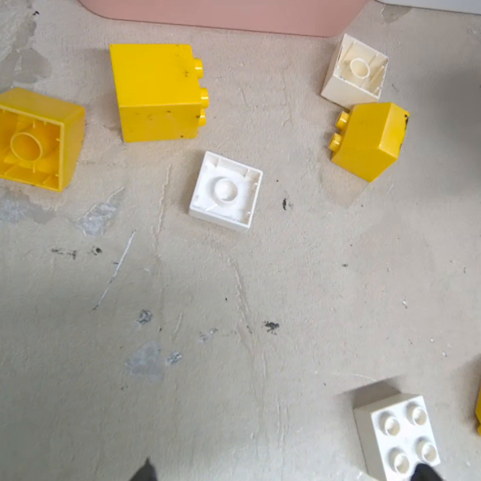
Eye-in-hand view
With pixel rows counted downward from the top edge, which has the larger row number, the white lego at [395, 427] or the yellow brick at [162, 97]? the white lego
If a gripper meant to grasp the leftmost of the yellow brick at [162, 97] or the white lego at [395, 427] in the image slipped onto the other one, which did it end up grasping? the white lego
Nudging the white lego at [395, 427] so it sits nearer the image's vertical centre line means moving it which way, right or left? left
